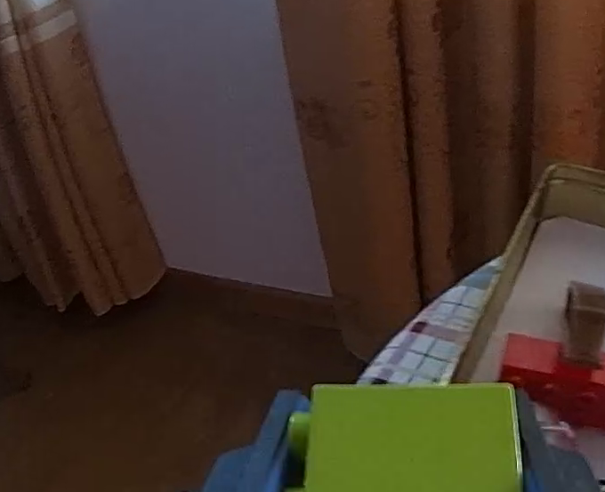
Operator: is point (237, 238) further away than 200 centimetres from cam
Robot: no
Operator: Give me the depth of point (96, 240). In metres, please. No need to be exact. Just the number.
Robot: 1.21
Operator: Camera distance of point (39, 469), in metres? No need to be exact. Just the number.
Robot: 1.01
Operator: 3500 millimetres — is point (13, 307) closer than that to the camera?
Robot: yes
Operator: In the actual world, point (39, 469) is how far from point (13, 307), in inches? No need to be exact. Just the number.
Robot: 25
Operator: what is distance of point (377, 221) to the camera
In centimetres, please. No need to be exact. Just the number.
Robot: 77
